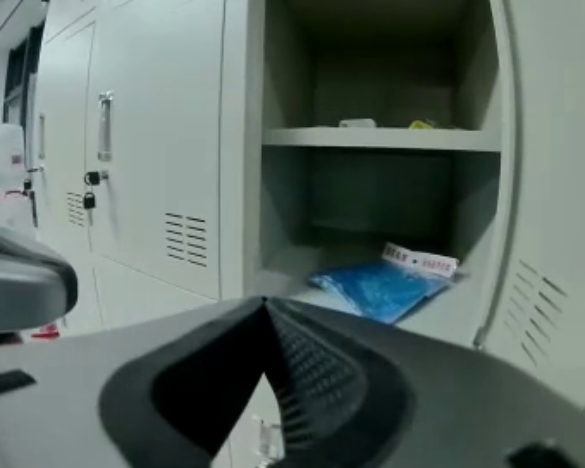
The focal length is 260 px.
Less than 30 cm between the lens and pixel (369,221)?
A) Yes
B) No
B) No
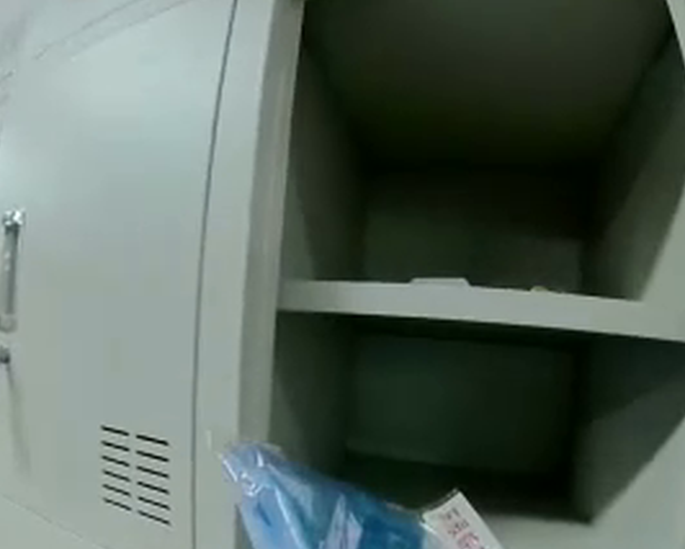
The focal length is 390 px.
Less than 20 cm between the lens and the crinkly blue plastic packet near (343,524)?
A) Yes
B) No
A) Yes
